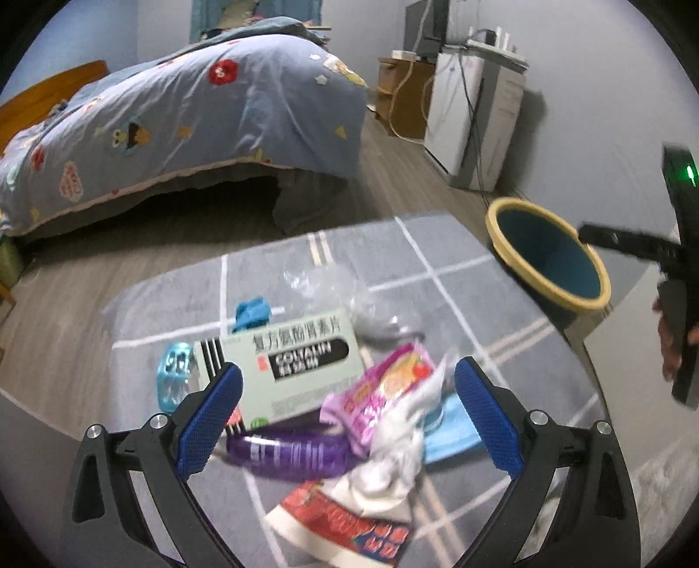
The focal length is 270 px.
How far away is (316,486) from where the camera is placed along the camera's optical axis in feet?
0.501

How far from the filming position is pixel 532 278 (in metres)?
0.286

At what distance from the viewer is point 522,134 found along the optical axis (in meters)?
0.803

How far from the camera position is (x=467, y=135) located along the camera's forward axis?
825 mm

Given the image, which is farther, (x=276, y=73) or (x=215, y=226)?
(x=215, y=226)

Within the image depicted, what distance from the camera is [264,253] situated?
0.325m

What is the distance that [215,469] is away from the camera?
16.2 cm

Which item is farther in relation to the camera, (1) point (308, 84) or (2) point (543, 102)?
(2) point (543, 102)

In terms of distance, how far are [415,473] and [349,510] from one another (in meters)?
0.053

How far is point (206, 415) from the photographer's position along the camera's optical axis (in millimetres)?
72

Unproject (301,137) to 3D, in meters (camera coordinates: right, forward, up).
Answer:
(-0.111, 0.541, 0.346)

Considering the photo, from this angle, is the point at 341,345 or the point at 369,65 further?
the point at 369,65

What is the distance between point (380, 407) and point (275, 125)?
0.587m

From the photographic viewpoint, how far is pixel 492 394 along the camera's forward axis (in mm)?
77

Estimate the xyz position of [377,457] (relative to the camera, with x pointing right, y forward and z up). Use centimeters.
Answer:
(1.9, 16.3, -11.9)

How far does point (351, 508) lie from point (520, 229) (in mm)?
529

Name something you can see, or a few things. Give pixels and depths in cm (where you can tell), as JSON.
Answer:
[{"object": "light blue mask", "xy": [449, 433], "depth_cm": 18.2}, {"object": "clear plastic bag", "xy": [328, 284]}, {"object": "blue scrap", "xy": [251, 311], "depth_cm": 21.7}, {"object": "crumpled white tissue", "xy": [392, 441], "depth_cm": 16.2}, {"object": "pale green medicine box", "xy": [297, 367], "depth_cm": 19.3}, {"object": "pink packet", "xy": [384, 389], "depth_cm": 21.1}]

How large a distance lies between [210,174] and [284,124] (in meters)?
0.256
